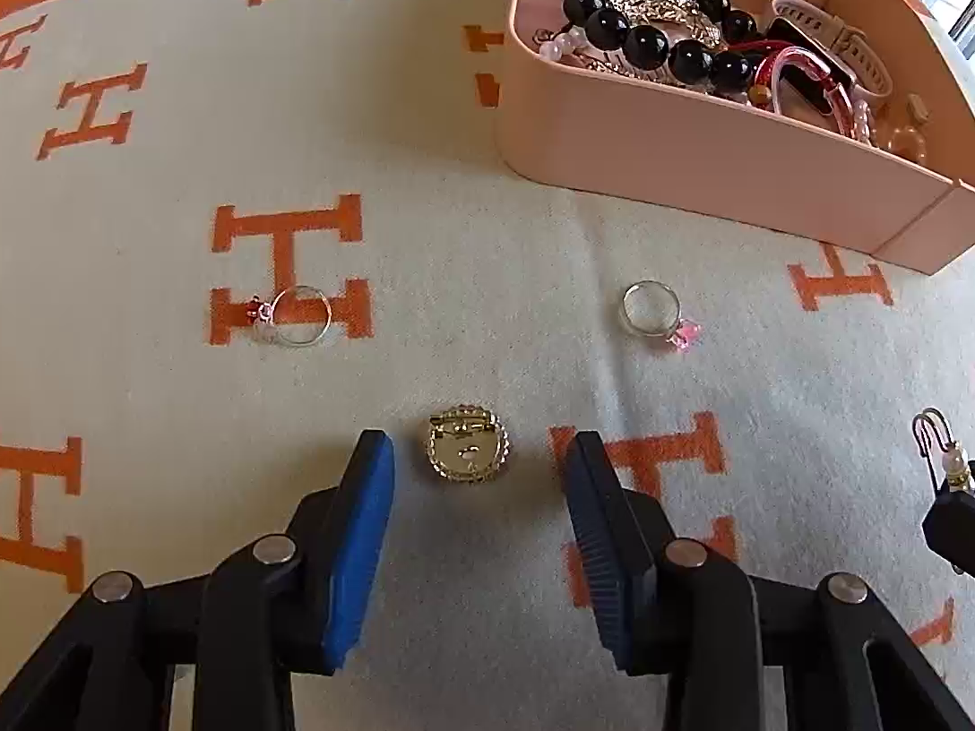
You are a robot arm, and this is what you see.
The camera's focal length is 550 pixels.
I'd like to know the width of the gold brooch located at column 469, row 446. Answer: ~2.0 cm
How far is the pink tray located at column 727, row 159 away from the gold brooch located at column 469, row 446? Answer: ~10.1 cm
